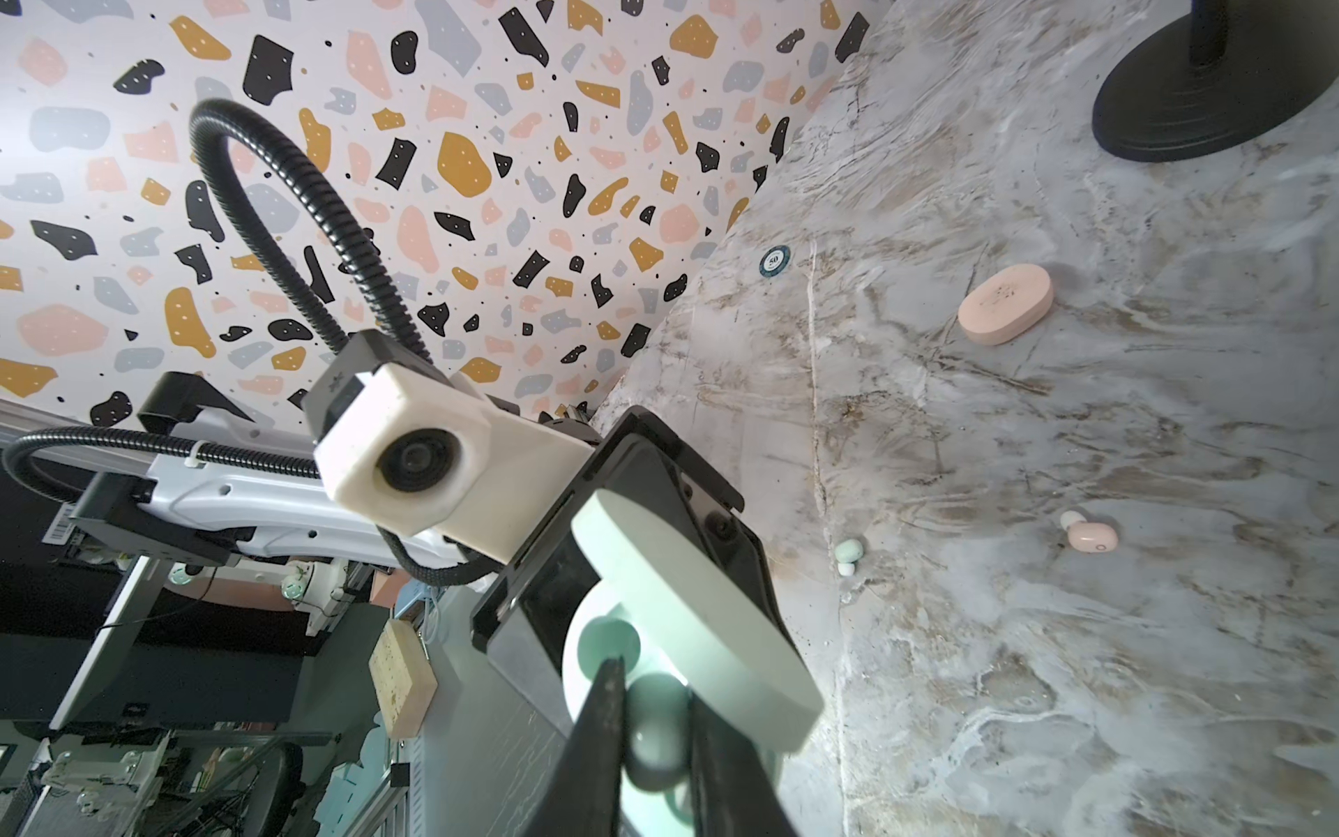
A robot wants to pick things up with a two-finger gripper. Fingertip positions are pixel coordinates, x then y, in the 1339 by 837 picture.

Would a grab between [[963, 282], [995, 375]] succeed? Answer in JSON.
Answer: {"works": true}

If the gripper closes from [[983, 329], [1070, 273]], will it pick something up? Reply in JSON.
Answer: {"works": false, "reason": "finger_hits_object"}

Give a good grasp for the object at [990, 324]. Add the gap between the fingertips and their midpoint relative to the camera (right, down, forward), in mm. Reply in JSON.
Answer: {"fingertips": [[948, 346], [1079, 282]], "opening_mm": 87, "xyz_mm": [263, -69, 351]}

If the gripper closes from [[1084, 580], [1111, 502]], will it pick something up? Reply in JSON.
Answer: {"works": true}

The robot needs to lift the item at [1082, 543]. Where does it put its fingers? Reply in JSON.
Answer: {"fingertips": [[1071, 576], [1105, 499]]}

